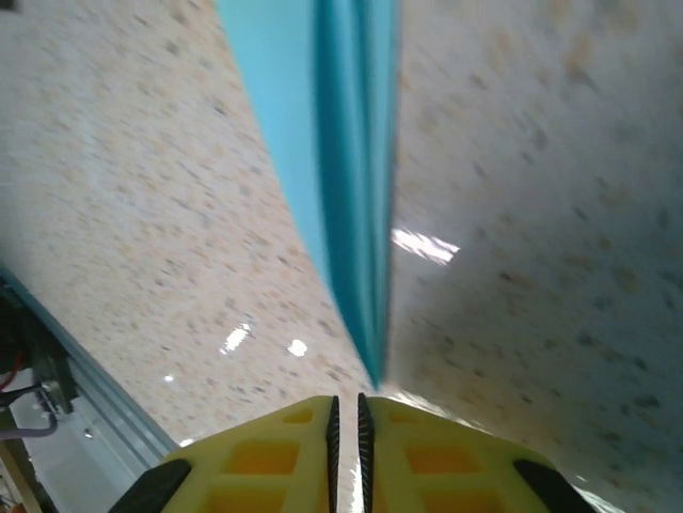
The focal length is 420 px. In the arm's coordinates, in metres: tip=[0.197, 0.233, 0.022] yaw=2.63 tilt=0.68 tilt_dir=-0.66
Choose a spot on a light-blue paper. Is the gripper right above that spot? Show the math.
Light-blue paper: at (316, 59)
Spot straight below the gripper: (385, 383)
Error right in the picture: about -0.016 m
Error up in the picture: about 0.074 m
Picture right, in the arm's axes = (cos(yaw), sin(yaw)) = (cos(2.63), sin(2.63)) = (-0.872, 0.490)
Picture up, in the arm's axes = (-sin(yaw), cos(yaw)) = (-0.490, -0.872)
Move = error right * picture right + error up * picture up = -0.016 * (-0.872, 0.490) + 0.074 * (-0.490, -0.872) = (-0.022, -0.072) m
Goal = tip + move = (0.197, 0.233) + (-0.022, -0.072) = (0.175, 0.161) m
Length of the move = sqrt((-0.022)^2 + (-0.072)^2) = 0.075 m
Lined up (within 0.02 m)? 0.075 >= 0.02, so no
